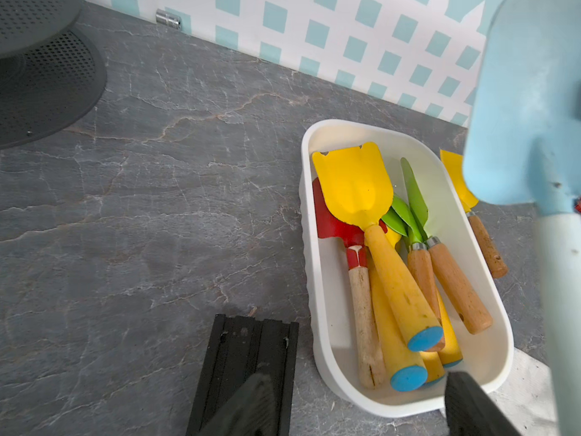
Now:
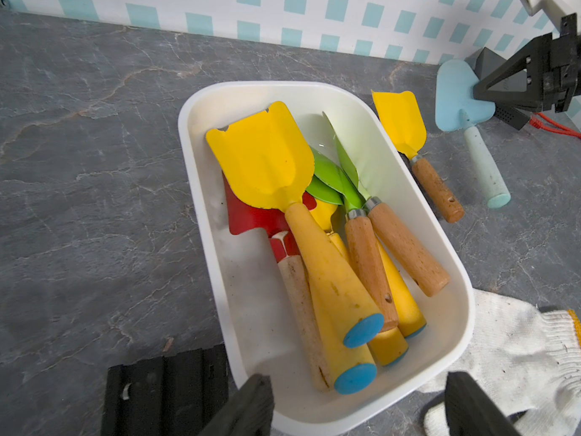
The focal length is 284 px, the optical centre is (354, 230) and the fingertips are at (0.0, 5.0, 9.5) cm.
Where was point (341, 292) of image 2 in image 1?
[412, 302]
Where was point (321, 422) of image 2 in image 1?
[374, 400]
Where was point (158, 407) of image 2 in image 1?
[245, 357]
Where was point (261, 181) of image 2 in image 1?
[347, 201]
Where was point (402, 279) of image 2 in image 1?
[447, 313]
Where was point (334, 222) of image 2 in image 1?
[397, 250]
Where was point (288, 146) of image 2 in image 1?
[372, 179]
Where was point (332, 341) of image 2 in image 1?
[394, 342]
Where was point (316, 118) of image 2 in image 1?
[396, 161]
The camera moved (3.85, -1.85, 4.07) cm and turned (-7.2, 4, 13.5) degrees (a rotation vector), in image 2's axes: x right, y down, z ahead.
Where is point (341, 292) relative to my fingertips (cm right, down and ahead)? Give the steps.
In image 1: (412, 302)
Lens distortion: small
With the camera's turn undone = (412, 302) rotated by (7.2, -4, -13.5) degrees = (401, 252)
Shift in x = 401 - 341 = 60 px
Pixels from centre = 401 - 354 = 47 px
Depth = (focal length × move right - pixels from centre × move ahead) / shift = (284 × 3.85 - 47 × 4.07) / 60 = (1093.4 - 191.29) / 60 = 902.11 / 60 = 15.0 cm
Right of the camera ≈ -0.7 cm
Down from the camera ≈ 3.1 cm
From the fingertips = (right, down, depth) - fingertips = (-0.7, 3.1, 15.0) - (0.0, 5.0, 9.5) = (-0.7, -1.9, 5.5) cm
Would the fingertips close on that exact spot? no
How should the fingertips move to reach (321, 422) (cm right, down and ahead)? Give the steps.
In image 1: (374, 400)
Lens distortion: small
With the camera's turn undone = (374, 400) rotated by (7.2, -4, -13.5) degrees = (386, 348)
Shift in y = 348 - 422 = -74 px
Pixels from centre = 348 - 230 = 118 px
Depth = (focal length × move down - pixels from centre × move ahead) / shift = (284 × (-1.85) - 118 × 4.07) / (-74) = (-525.4 - 480.26) / (-74) = -1005.66 / (-74) = 13.6 cm
Right of the camera ≈ -1.6 cm
Down from the camera ≈ 8.7 cm
From the fingertips = (right, down, depth) - fingertips = (-1.6, 8.7, 13.6) - (0.0, 5.0, 9.5) = (-1.6, 3.7, 4.1) cm
Would the fingertips close on that exact spot? no
